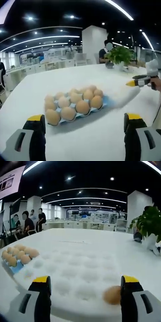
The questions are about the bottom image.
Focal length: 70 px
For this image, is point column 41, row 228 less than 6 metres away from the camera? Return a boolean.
True
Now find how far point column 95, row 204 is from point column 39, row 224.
4.29 metres
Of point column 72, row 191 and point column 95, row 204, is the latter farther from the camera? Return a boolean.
True
